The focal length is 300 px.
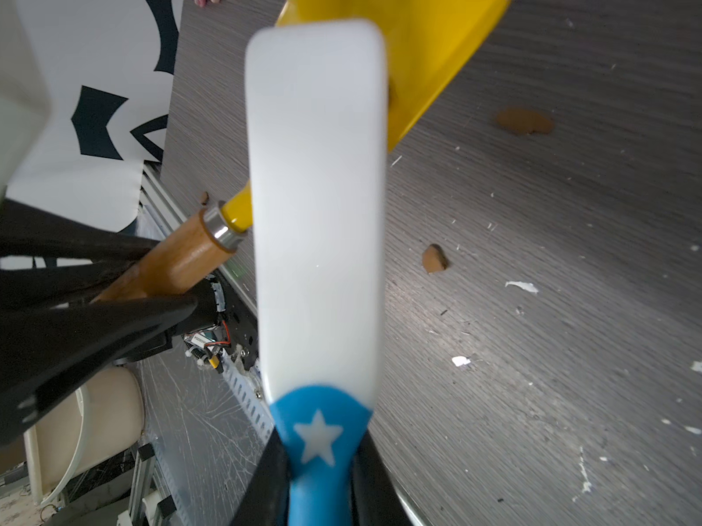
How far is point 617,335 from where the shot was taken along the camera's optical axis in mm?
159

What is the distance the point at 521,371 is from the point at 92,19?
593 mm

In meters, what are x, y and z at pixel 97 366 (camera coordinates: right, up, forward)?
(-0.106, -0.040, 0.114)

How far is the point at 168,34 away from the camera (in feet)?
1.356

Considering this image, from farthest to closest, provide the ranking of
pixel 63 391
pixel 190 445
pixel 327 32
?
pixel 190 445 → pixel 63 391 → pixel 327 32

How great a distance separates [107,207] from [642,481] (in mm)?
706

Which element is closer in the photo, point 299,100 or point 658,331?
point 299,100

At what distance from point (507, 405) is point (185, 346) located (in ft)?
1.488

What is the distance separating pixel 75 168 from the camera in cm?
43.2

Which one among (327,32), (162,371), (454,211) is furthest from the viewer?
(162,371)

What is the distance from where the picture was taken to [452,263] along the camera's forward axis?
20.3 centimetres

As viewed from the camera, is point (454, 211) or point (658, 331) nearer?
point (658, 331)

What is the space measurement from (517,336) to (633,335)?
0.048 meters

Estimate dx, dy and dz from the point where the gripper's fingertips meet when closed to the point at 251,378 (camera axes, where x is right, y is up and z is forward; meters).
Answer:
(-0.114, -0.080, 0.253)

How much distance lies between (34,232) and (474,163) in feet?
0.706

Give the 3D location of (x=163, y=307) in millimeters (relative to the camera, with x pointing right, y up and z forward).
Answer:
(-81, -18, 119)

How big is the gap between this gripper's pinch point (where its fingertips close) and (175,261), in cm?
8.7

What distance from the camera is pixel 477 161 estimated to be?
0.189m

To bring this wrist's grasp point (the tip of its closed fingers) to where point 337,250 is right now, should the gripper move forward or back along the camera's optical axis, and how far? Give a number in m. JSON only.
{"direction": "back", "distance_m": 0.034}

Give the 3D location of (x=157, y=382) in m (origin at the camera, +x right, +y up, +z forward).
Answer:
(-0.385, -0.220, 0.549)

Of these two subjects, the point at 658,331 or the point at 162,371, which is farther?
the point at 162,371

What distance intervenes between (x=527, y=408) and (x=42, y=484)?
0.758 meters

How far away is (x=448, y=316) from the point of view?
208 millimetres

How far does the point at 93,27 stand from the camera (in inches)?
14.24

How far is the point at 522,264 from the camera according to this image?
0.180 meters

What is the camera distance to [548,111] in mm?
167

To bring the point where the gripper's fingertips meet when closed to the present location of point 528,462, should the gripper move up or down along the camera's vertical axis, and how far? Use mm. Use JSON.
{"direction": "down", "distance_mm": 60}
